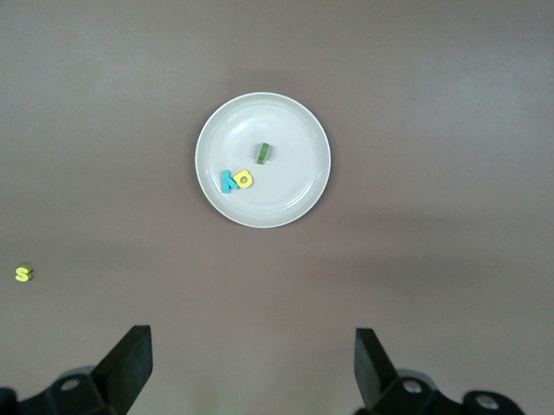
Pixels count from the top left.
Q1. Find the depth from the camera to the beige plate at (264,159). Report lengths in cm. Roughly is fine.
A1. 52 cm.

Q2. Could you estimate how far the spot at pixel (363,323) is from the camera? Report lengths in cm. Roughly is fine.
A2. 60 cm.

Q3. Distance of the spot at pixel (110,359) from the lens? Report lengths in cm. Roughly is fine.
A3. 12 cm.

